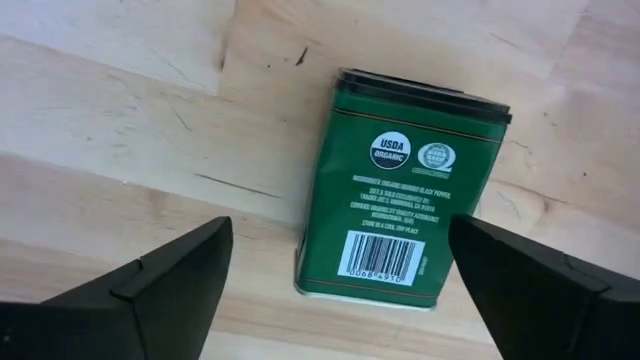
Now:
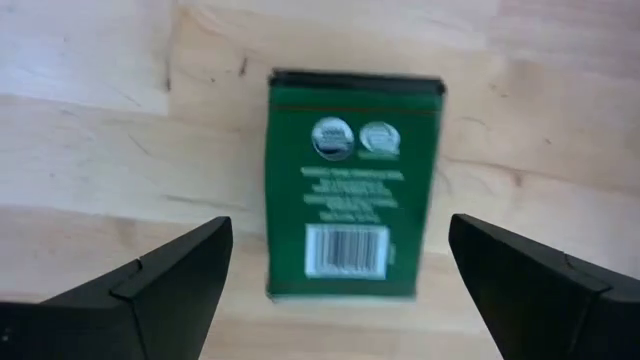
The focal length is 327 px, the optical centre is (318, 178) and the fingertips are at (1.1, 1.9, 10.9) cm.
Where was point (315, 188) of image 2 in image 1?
[363, 195]
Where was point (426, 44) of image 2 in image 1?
[491, 62]
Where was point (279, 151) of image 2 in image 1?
[335, 155]
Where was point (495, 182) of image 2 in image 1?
[524, 205]
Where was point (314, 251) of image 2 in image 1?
[350, 254]
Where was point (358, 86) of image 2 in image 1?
[427, 104]
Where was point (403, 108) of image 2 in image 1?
[466, 131]
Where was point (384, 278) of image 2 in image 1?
[410, 286]
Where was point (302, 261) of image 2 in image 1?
[337, 261]
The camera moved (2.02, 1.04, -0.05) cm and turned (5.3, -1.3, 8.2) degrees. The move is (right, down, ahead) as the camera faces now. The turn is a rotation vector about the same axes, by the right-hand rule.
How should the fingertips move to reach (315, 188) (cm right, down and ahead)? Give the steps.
Match in image 1: (363, 195)
Lens distortion: small
With the camera's turn undone = (363, 195) rotated by (-5.3, 1.3, -8.2) degrees = (375, 218)
Disparity in x = 375 - 315 = 60 px
Pixels from centre = 375 - 318 = 57 px
Depth = (focal length * move right - pixels from centre * move ahead) / disparity = (327 * 2.02 - 57 * (-0.05)) / 60 = (660.54 - (-2.85)) / 60 = 663.39 / 60 = 11.1 cm
Right of the camera = (x - centre x) * depth / focal length = (315 - 318) * 11.1 / 327 = -0.1 cm
Down from the camera = (y - centre y) * depth / focal length = (188 - 178) * 11.1 / 327 = 0.3 cm
Offset = (right, down, depth) - fingertips = (-0.1, 0.3, 11.1) - (1.1, 1.9, 10.9) = (-1.2, -1.6, 0.2) cm
Between the fingers? maybe
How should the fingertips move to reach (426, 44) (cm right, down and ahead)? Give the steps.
Match in image 1: (491, 62)
Lens distortion: small
With the camera's turn undone = (491, 62) rotated by (-5.3, 1.3, -8.2) degrees = (479, 71)
Disparity in x = 479 - 426 = 53 px
Pixels from centre = 479 - 318 = 161 px
Depth = (focal length * move right - pixels from centre * move ahead) / disparity = (327 * 2.02 - 161 * (-0.05)) / 53 = (660.54 - (-8.05)) / 53 = 668.59 / 53 = 12.6 cm
Right of the camera = (x - centre x) * depth / focal length = (426 - 318) * 12.6 / 327 = 4.2 cm
Down from the camera = (y - centre y) * depth / focal length = (44 - 178) * 12.6 / 327 = -5.2 cm
Offset = (right, down, depth) - fingertips = (4.2, -5.2, 12.6) - (1.1, 1.9, 10.9) = (3.1, -7.1, 1.7) cm
Between the fingers? no
